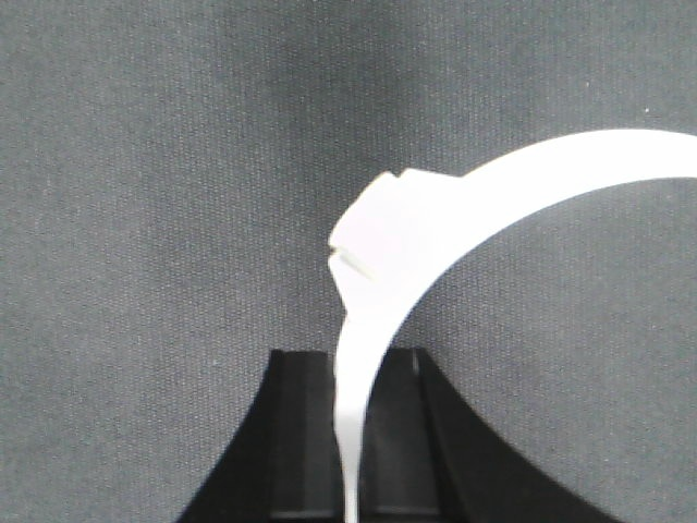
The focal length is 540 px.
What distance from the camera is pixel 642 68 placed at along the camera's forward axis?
0.246 meters

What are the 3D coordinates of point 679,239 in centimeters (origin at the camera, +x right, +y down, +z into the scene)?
(15.2, -0.2, 25.0)

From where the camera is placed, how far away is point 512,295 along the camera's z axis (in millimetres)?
253

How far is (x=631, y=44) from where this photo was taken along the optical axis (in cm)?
24.6

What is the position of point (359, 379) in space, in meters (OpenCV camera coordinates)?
(0.002, 0.026, 0.103)

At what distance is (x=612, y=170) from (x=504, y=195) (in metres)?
0.033

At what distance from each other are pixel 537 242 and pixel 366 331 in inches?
6.76

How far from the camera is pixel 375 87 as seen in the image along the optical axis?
9.89 inches

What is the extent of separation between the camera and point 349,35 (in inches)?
9.84

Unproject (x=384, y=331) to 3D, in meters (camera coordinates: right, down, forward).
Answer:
(0.007, 0.017, 0.101)

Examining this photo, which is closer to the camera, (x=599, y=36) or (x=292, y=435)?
(x=292, y=435)

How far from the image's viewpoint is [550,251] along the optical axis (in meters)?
0.250

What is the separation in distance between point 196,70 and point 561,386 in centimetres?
22.7

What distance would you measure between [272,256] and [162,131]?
3.10 inches

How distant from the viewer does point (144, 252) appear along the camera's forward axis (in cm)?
26.0

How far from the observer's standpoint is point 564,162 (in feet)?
0.354

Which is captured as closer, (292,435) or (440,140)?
(292,435)

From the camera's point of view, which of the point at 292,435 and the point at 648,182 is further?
the point at 648,182

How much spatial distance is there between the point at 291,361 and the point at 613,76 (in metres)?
0.215

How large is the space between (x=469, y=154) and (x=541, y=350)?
98mm

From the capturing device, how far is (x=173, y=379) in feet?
0.862
